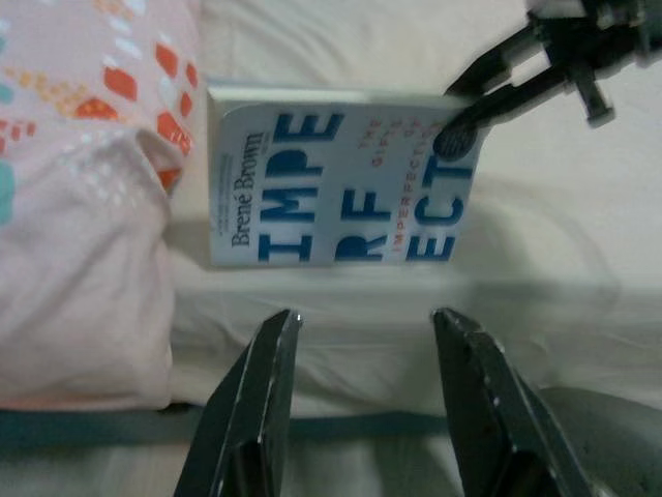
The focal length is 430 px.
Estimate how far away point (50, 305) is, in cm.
22.2
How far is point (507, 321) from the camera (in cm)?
35.6
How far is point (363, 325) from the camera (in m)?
0.34
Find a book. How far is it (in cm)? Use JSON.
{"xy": [327, 176], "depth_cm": 28.2}
